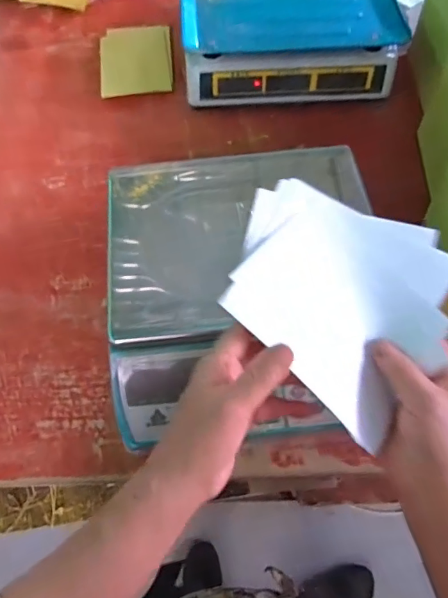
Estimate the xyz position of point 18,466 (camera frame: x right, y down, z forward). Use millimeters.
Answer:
(-219, 178, 480)

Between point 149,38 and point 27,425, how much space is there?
2.179 feet

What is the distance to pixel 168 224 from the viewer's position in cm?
49.7

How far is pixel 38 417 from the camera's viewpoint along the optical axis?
0.503 metres

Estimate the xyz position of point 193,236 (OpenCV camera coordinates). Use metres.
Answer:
(-0.034, -0.069, 0.496)

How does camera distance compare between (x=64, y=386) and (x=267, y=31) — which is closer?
(x=64, y=386)

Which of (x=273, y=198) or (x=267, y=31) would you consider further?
(x=267, y=31)

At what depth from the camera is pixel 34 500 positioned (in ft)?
3.076

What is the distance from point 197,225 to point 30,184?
31.1 cm

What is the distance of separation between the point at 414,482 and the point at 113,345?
0.914 feet

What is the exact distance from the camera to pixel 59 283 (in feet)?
1.885

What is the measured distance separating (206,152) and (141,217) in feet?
0.795

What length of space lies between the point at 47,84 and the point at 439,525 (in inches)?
31.68

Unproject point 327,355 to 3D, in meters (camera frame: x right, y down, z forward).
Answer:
(0.080, 0.043, 0.361)

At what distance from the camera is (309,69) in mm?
665

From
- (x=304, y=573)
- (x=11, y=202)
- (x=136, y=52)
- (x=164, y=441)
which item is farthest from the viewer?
(x=304, y=573)

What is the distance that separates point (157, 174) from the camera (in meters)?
0.525

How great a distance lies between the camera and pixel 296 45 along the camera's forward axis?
66.8 cm

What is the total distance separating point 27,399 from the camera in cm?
51.1

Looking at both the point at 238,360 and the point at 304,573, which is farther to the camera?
the point at 304,573

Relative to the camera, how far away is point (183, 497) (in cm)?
30.5

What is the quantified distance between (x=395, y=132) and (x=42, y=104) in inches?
22.50

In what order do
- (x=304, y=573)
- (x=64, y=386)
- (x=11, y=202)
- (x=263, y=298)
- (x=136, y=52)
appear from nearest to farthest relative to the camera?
1. (x=263, y=298)
2. (x=64, y=386)
3. (x=11, y=202)
4. (x=136, y=52)
5. (x=304, y=573)
